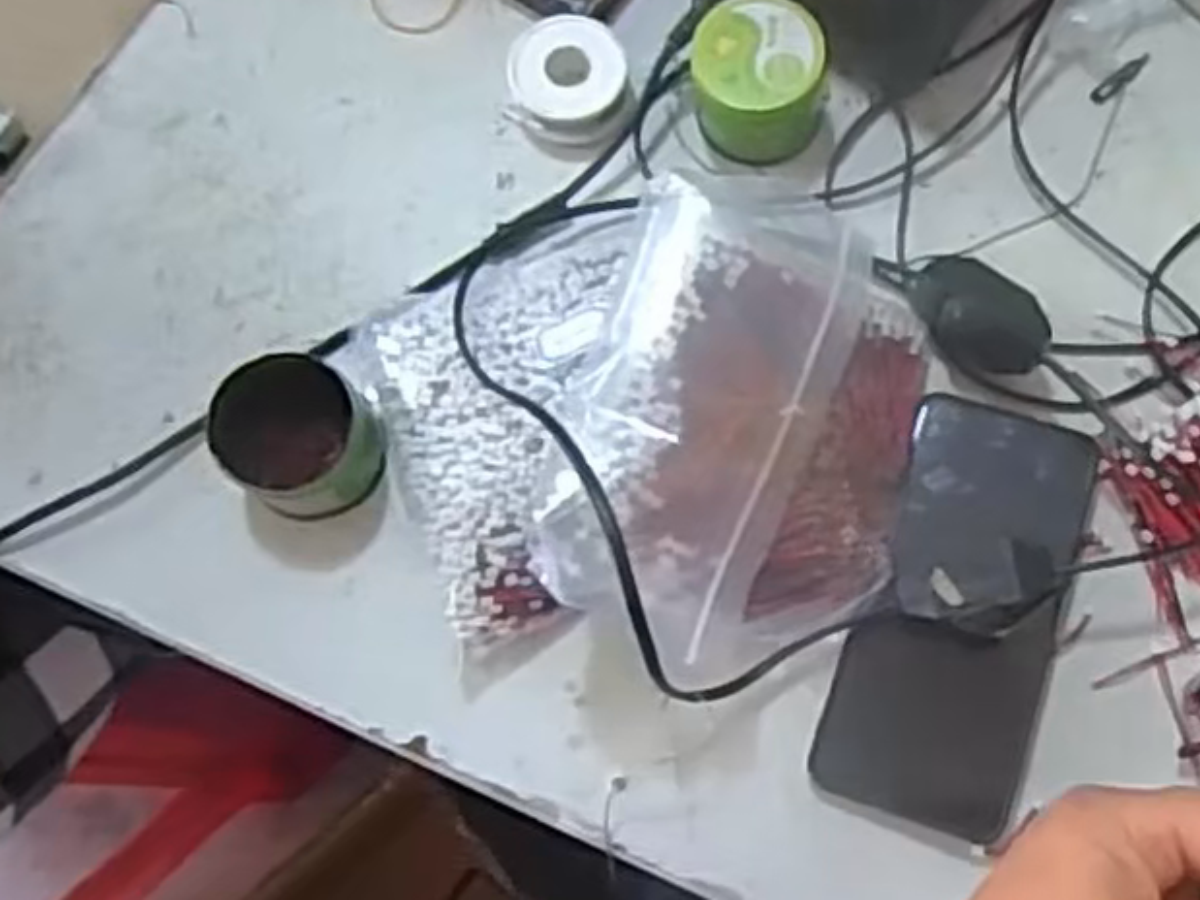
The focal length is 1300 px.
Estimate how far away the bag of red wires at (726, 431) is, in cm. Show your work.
Edges: (782, 199), (682, 687)
Physical span ≈ 19.3 cm
Apparent span = √((782 - 682)² + (687 - 199)²) = 498 px
Distance = focal length × physical span / apparent span = 1300 × 19.3 / 498 = 50.4 cm
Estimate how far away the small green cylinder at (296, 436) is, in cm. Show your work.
Edges: (205, 435), (386, 435)
Physical span ≈ 7.3 cm
Apparent span = 386 - 205 = 181 px
Distance = focal length × physical span / apparent span = 1300 × 7.3 / 181 = 52.4 cm
